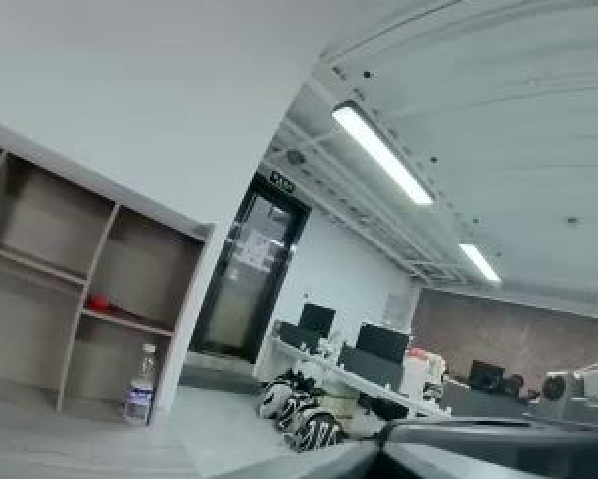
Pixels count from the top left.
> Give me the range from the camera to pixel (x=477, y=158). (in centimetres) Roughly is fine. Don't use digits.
Two hundred thirty-nine centimetres.
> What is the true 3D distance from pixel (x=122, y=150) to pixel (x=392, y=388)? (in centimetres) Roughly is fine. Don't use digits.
Two hundred forty-six centimetres.
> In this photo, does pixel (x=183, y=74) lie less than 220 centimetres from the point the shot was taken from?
Yes.
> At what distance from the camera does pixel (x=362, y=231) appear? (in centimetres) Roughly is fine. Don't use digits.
Four hundred forty-six centimetres.
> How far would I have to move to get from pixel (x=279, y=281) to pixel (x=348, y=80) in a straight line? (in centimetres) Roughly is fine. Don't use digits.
Two hundred sixty-six centimetres.
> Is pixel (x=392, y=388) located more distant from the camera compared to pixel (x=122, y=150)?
Yes.
